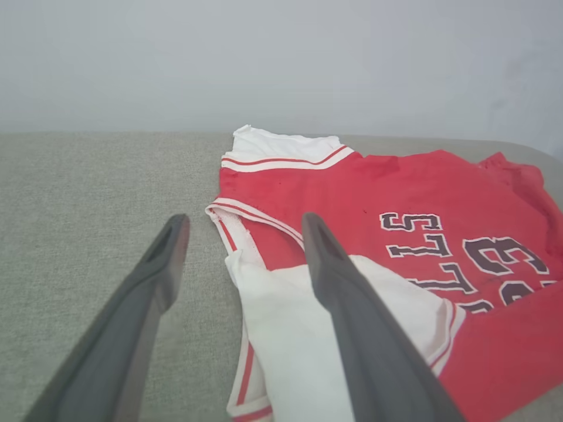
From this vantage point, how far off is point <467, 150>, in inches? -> 19.0 inches.
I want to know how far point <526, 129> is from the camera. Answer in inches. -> 32.4 inches.
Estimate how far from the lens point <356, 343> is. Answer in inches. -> 2.5 inches.
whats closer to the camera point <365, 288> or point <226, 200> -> Point <365, 288>.
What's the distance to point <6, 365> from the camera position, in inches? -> 5.6 inches.
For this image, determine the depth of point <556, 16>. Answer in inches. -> 23.4 inches.
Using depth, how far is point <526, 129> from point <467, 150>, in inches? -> 20.8 inches.
